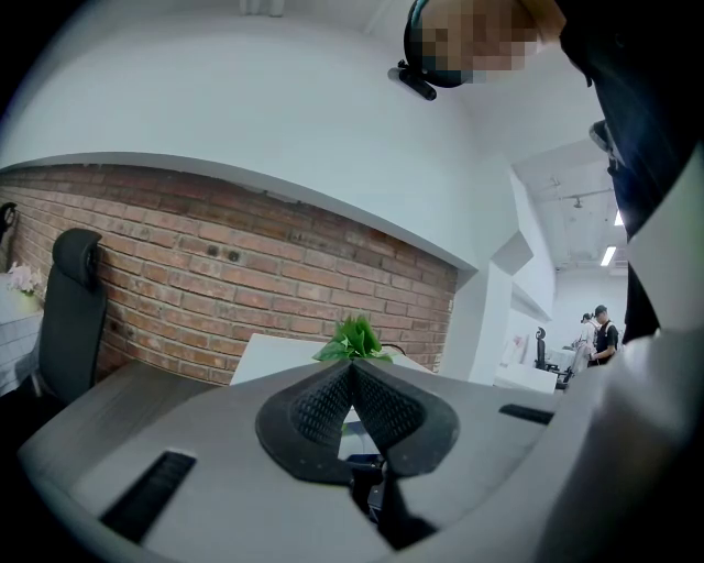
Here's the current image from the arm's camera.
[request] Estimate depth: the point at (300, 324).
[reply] 53.0 cm
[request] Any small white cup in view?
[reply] No
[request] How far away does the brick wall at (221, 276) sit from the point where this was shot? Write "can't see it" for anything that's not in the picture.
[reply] 43.3 cm
